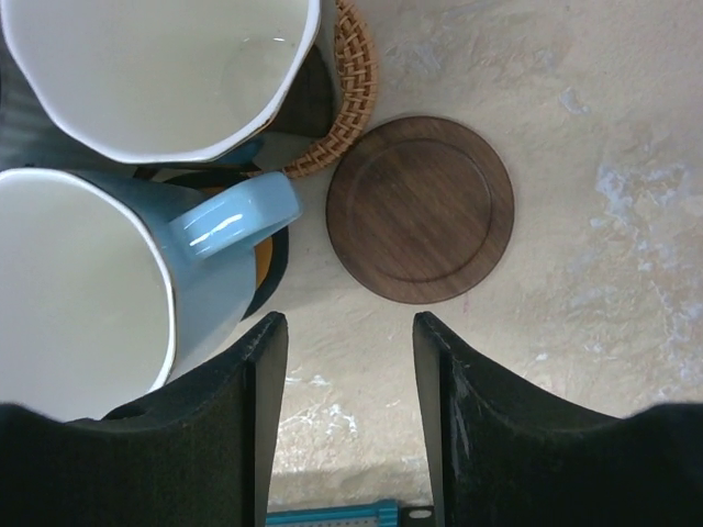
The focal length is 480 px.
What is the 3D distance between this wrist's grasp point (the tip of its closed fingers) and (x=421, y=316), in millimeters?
23

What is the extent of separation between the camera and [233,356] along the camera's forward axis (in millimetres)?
104

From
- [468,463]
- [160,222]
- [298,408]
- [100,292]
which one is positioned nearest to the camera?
[468,463]

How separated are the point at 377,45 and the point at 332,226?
8.9 centimetres

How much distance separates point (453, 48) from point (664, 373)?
0.189m

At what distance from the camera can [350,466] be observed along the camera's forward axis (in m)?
0.259

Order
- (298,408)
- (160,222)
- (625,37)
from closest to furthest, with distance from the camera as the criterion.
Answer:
(160,222) → (625,37) → (298,408)

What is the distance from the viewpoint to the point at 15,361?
0.156 metres

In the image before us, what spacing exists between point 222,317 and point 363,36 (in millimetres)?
145

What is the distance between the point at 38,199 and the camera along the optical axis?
0.143 metres

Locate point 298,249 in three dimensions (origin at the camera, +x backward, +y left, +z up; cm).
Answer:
(-24.6, 2.7, 0.7)

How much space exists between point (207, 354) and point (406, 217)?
4.46 inches

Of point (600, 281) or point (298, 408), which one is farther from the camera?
point (298, 408)

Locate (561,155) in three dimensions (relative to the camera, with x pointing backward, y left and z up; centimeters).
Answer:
(-22.4, -9.9, 5.1)

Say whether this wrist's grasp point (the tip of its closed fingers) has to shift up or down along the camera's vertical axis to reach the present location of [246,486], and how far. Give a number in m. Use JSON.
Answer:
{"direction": "down", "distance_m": 0.025}

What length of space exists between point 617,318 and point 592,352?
2.1cm

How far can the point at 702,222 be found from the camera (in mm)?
221

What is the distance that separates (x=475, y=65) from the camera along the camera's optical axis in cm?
22.4

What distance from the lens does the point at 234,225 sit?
141 millimetres

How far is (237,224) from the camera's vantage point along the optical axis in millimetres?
141

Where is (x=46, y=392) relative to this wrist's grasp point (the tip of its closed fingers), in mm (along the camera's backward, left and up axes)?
(-7, 100, -25)

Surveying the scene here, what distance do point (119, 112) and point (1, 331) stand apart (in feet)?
0.274

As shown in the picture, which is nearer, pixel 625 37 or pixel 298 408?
pixel 625 37

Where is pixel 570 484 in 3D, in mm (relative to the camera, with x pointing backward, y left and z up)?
(-49, -23, -23)

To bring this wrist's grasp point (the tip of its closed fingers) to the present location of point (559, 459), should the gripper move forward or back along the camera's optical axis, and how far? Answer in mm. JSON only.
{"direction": "back", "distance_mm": 103}

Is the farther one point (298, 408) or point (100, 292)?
point (298, 408)

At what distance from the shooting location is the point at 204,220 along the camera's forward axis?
0.141 meters
